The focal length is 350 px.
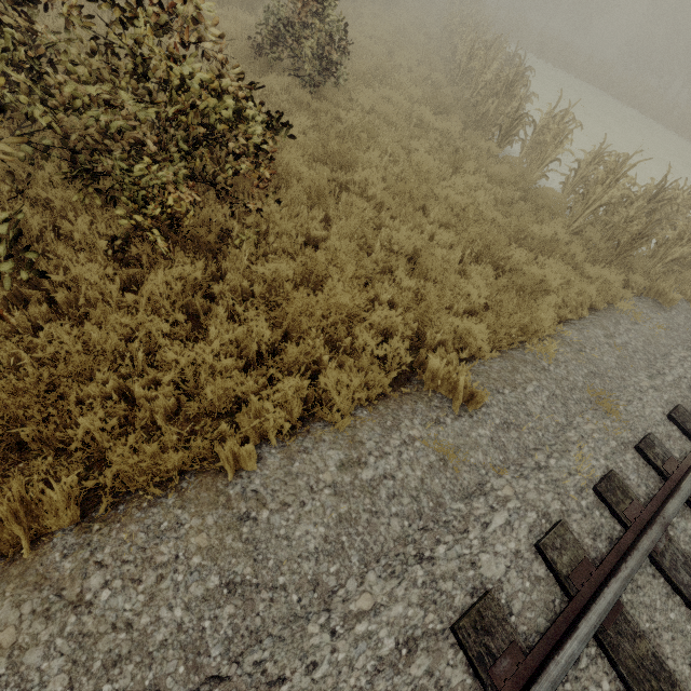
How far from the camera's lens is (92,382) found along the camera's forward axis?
298 cm

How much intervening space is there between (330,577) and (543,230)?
738cm

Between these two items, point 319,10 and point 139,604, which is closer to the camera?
point 139,604

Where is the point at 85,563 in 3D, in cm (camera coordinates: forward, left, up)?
(214, 161, -135)

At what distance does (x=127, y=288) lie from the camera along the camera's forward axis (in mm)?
3930

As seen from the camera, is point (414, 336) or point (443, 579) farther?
point (414, 336)

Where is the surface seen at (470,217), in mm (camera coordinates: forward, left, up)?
(6344, -2290, 2349)

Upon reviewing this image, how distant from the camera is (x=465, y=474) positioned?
3.24 m

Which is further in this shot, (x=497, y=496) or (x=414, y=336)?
(x=414, y=336)

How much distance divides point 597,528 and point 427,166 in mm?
6406

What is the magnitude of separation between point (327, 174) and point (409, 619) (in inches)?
249

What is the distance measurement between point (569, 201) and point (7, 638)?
1122 centimetres

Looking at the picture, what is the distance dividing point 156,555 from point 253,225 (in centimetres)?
379

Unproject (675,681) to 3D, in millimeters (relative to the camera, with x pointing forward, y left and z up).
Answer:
(2514, -2400, -2447)

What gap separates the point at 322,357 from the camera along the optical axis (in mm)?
3859

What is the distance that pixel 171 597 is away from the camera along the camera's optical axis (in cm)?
212

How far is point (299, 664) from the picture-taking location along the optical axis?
6.70 ft

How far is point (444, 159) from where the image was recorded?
8.19 meters

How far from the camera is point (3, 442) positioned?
2.56m

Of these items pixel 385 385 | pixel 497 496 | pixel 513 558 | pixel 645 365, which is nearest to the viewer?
pixel 513 558

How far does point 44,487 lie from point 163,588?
42.1 inches

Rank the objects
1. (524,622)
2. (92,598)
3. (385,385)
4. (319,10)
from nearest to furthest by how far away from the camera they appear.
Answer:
(92,598), (524,622), (385,385), (319,10)

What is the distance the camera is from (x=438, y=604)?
7.89 feet
